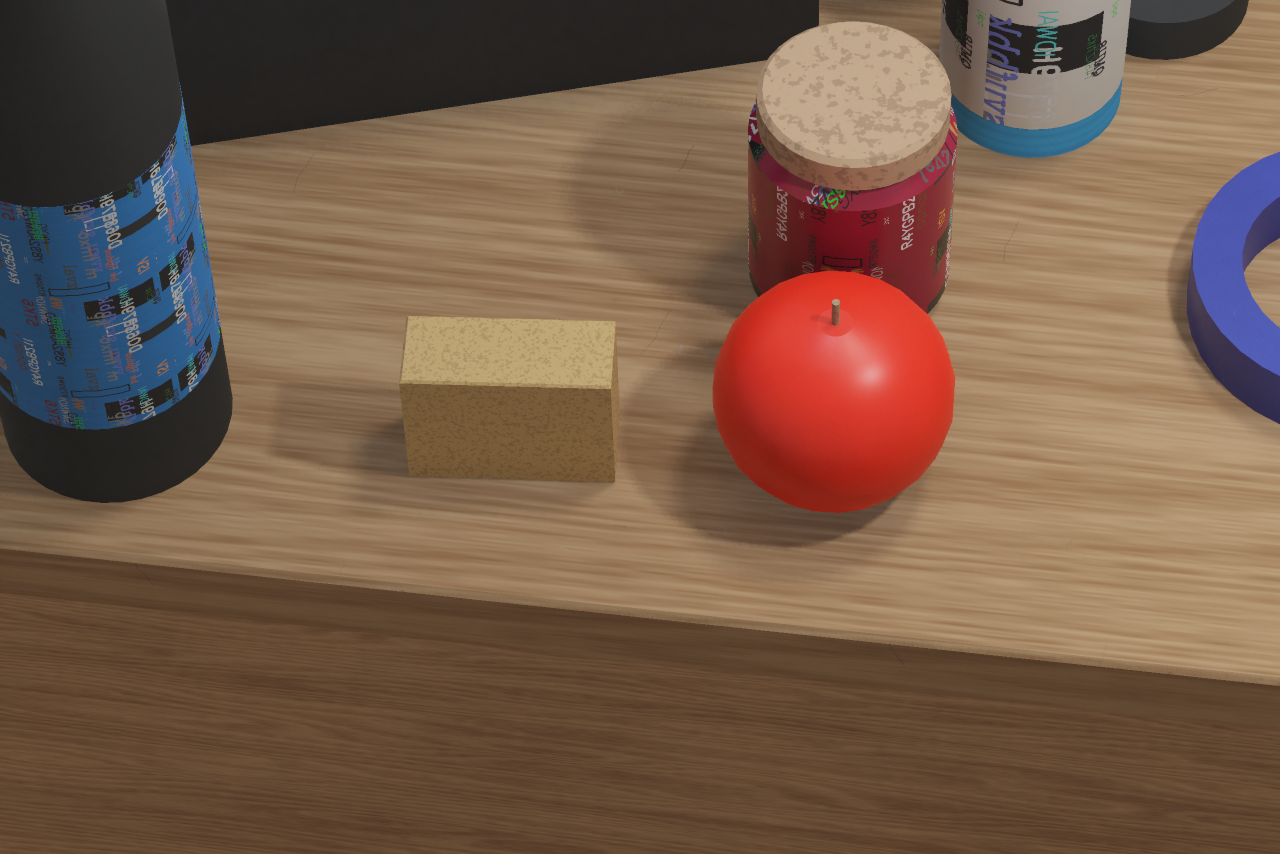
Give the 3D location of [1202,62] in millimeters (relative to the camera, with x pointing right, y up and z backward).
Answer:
(197, 128, -1443)

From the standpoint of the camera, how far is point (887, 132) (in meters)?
1.303

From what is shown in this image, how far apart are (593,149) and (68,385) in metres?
0.228

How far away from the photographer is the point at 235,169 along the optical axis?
1.423 m

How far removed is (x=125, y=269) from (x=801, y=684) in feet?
3.445

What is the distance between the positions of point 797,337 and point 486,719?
98.7 cm

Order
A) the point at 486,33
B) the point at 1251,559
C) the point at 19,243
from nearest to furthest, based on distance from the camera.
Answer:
1. the point at 19,243
2. the point at 1251,559
3. the point at 486,33

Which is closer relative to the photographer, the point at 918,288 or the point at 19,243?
the point at 19,243

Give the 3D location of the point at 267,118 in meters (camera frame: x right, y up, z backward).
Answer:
(-0.129, 0.107, -1.426)

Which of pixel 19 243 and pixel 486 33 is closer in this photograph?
pixel 19 243

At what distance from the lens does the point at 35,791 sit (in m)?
2.224

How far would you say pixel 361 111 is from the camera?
143.2 centimetres

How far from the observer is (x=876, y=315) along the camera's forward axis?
1.290m

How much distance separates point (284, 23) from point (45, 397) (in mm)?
171

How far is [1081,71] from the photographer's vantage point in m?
1.387

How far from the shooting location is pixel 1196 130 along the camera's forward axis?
1.424 meters

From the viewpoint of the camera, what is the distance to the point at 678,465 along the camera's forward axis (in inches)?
52.87
